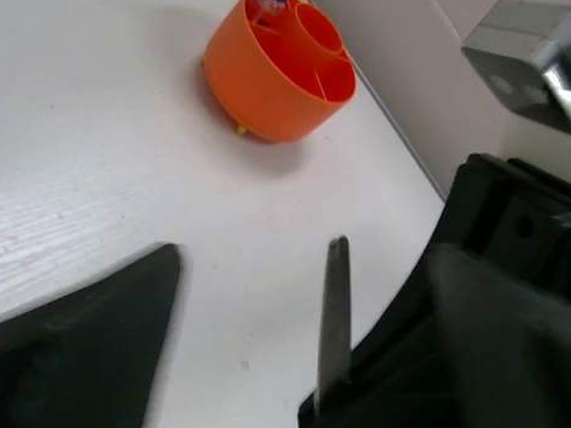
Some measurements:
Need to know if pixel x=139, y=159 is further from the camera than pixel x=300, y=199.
No
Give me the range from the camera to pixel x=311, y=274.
18.9 inches
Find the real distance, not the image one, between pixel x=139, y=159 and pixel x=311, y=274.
7.6 inches
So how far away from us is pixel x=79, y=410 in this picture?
3.7 inches
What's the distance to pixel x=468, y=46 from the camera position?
6.8 inches
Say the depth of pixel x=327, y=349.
7.0 inches
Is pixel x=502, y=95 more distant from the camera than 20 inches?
No
